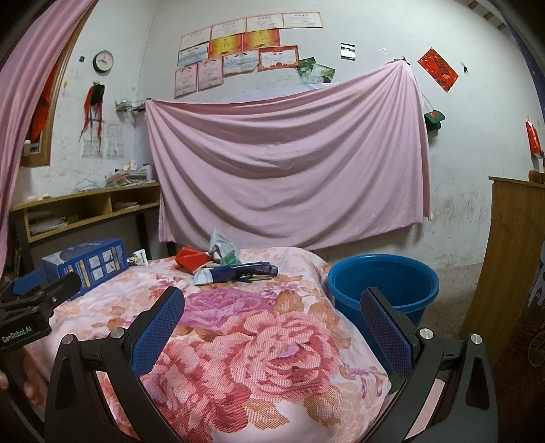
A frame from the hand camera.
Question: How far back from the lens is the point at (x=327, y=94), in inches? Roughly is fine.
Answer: 42 inches

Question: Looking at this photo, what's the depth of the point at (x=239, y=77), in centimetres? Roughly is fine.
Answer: 114 centimetres

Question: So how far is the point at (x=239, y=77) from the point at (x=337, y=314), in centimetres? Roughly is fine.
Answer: 146 centimetres

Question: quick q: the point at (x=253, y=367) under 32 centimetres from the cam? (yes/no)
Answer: yes

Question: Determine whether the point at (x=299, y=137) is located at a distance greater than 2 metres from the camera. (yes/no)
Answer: no

